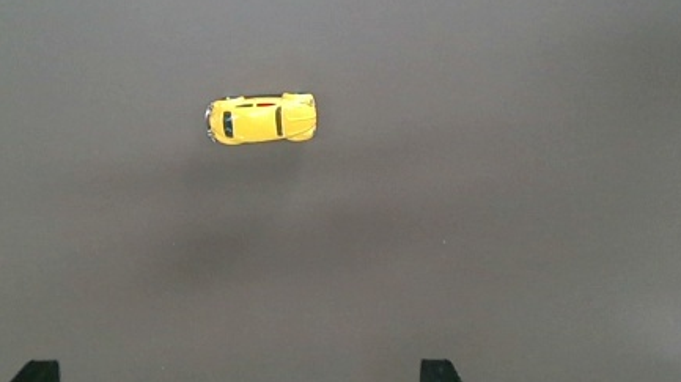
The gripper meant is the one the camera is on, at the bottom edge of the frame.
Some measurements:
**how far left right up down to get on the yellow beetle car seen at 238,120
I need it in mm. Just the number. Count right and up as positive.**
-31, 43

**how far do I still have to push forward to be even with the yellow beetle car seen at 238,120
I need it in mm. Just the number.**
431

